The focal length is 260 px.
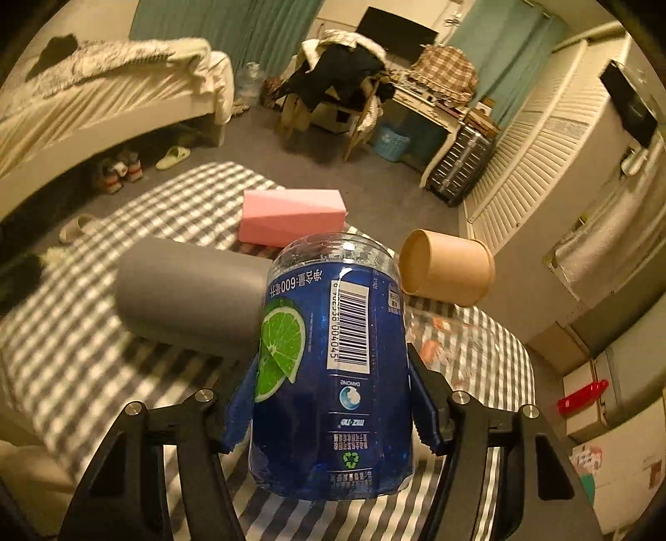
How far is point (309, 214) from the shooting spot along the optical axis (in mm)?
227

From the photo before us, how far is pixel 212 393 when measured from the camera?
7.3 centimetres

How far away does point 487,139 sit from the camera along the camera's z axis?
1556mm

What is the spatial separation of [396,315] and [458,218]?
2.154 meters

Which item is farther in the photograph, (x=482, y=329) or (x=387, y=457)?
(x=482, y=329)

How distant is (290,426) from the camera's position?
74 mm

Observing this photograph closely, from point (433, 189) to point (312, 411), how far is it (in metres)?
2.326

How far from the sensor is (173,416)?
0.063 m

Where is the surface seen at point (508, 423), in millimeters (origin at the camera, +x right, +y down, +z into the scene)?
(58, 48, 60)

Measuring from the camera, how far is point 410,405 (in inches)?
3.48

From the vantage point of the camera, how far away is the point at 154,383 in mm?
135

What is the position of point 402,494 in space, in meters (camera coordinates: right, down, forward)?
(0.055, 0.169, 0.143)

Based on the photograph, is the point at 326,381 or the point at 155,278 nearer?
the point at 326,381

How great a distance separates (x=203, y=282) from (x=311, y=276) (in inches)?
2.64

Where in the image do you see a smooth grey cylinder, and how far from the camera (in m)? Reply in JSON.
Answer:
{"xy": [187, 300], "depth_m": 0.120}

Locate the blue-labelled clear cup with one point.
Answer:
[333, 375]

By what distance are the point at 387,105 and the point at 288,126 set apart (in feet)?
3.503

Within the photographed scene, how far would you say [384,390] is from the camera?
0.083 meters
